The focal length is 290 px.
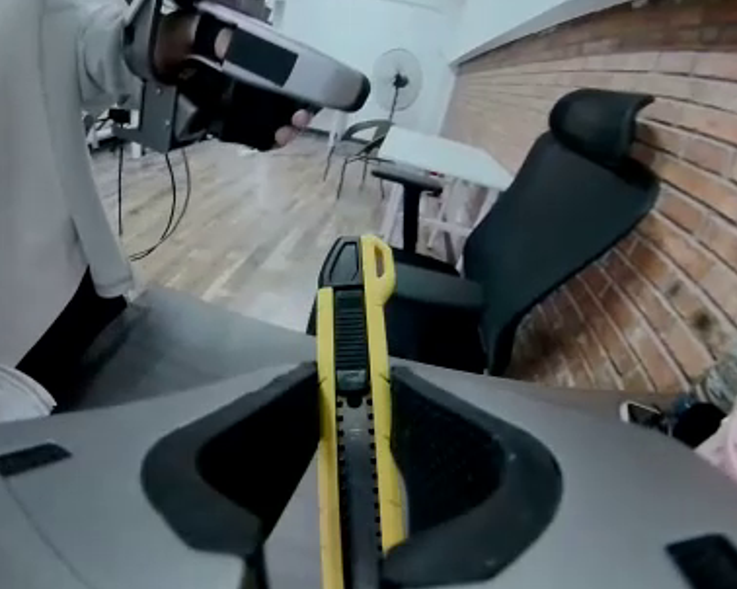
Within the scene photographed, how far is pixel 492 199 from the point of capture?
105.8cm

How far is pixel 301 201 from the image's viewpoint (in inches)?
86.12

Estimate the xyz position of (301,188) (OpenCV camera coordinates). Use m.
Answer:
(-0.586, -0.901, 2.370)

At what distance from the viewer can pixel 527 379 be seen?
0.855 meters

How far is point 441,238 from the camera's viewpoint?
2.108 meters

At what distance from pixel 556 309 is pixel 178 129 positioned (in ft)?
3.024

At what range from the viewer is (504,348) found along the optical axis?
69.1 centimetres

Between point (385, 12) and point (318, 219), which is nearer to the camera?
point (318, 219)

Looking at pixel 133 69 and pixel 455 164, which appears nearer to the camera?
pixel 133 69

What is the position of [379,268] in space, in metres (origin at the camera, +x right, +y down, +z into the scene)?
(0.005, -0.012, 0.132)

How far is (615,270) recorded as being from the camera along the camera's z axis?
1.858 feet

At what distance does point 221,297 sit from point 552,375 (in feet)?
4.343

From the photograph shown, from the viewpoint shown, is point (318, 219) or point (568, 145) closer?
point (568, 145)

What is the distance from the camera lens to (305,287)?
1.502 m

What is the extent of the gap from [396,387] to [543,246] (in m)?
0.662

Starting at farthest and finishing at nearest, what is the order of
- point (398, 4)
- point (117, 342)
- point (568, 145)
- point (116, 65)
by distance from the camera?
1. point (398, 4)
2. point (568, 145)
3. point (117, 342)
4. point (116, 65)

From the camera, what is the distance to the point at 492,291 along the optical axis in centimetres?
73.9

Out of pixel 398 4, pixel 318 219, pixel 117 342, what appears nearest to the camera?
pixel 117 342

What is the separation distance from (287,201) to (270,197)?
144mm

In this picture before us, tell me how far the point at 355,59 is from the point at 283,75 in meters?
4.052

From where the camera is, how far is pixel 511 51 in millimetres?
1273

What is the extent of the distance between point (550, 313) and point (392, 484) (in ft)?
2.856

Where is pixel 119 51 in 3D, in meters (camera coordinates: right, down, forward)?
(-0.178, -0.158, 0.120)
